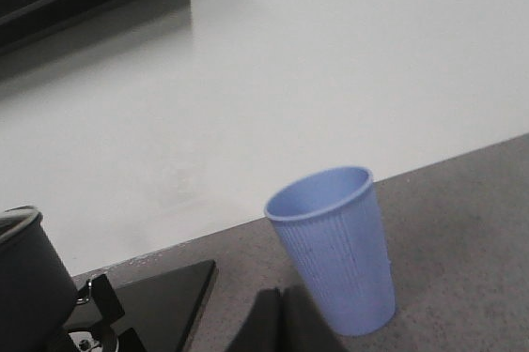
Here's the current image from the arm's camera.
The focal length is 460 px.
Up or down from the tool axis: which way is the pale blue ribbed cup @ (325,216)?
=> Down.
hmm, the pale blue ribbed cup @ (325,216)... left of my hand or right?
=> Right.
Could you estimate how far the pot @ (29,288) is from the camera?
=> 35.0 centimeters.
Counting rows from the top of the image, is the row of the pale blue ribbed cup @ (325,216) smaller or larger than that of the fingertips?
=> Smaller.
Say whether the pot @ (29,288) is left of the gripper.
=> Yes.
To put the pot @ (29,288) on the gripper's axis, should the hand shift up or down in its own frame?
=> Down.
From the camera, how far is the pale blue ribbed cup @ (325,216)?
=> 29.0 centimeters.
